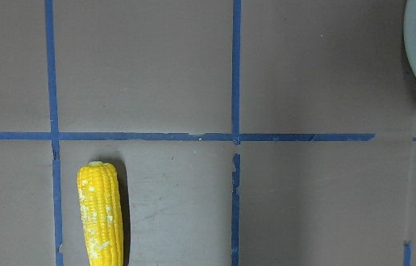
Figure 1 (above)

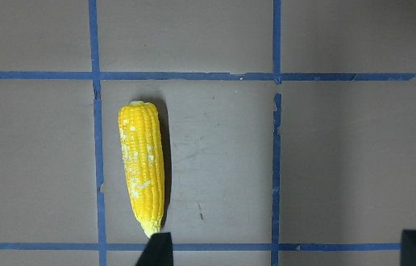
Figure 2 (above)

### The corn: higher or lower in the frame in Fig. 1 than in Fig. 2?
lower

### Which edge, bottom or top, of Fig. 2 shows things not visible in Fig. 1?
bottom

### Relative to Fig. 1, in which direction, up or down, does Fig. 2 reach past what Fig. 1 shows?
down

